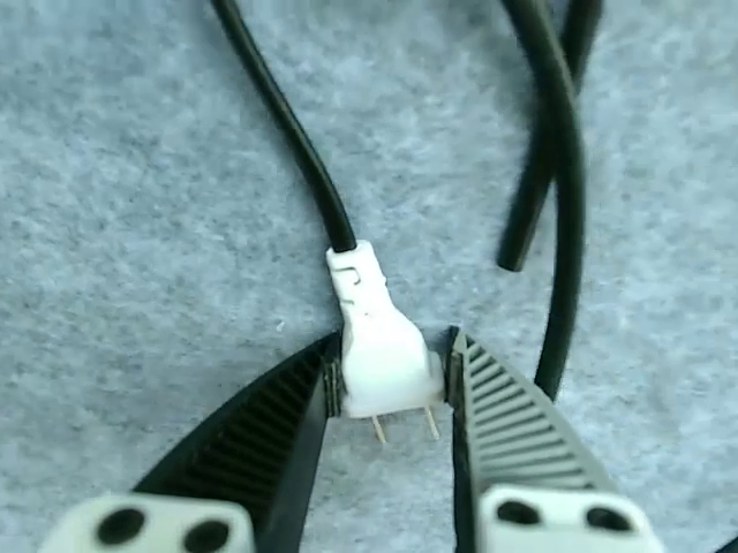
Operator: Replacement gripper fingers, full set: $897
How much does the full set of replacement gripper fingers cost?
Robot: The full set of replacement gripper fingers costs $897.
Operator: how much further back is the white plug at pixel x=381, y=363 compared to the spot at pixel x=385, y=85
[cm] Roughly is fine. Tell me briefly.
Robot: 3 centimeters, approximately.
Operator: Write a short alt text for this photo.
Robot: Seen from above, a robotic gripper grips a small white item on a black cord over a grey surface.
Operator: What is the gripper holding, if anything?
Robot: A white two-pronged plug
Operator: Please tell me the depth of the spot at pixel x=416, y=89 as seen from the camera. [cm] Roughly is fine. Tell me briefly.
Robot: That's 9 centimeters.
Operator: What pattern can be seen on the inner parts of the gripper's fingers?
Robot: The fingers have a row of parallel ridges running across them.
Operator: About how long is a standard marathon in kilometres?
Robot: A standard marathon is about 42.2 kilometres long.
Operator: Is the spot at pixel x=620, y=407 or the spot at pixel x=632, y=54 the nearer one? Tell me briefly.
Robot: The spot at pixel x=632, y=54 is closest.
